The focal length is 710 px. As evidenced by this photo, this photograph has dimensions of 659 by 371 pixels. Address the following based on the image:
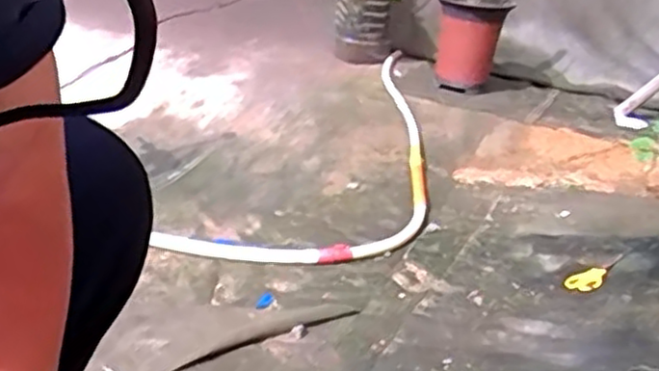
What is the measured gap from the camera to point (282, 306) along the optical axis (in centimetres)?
103.7

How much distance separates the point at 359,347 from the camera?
3.098 feet

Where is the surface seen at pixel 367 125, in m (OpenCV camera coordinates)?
(0.082, -0.129, 1.543)

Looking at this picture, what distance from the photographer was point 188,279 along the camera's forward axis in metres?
1.09

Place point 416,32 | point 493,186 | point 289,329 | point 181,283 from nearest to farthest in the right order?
point 289,329 < point 181,283 < point 493,186 < point 416,32

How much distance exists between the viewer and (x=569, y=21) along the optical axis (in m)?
1.92

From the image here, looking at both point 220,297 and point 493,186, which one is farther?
point 493,186

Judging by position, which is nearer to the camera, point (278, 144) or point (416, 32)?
point (278, 144)

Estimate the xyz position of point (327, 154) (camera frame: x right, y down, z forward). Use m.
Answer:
(-0.005, -0.065, 1.512)

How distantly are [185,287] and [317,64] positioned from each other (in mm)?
986

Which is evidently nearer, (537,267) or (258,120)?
(537,267)

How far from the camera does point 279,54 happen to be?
6.441 feet

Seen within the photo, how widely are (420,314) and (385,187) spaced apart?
16.44 inches

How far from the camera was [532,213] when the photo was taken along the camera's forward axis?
1.26 meters

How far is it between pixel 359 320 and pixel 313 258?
172mm

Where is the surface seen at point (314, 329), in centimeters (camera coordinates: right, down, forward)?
(-2.0, 19.6, 97.2)

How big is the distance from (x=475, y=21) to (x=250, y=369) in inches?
46.29

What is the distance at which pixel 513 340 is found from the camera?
92.8cm

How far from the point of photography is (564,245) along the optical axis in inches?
44.92

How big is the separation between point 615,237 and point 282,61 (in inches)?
42.39

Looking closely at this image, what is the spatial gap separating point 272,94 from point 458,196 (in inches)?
24.03

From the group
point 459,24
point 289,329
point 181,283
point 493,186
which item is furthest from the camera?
point 459,24

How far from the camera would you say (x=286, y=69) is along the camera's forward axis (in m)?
1.86
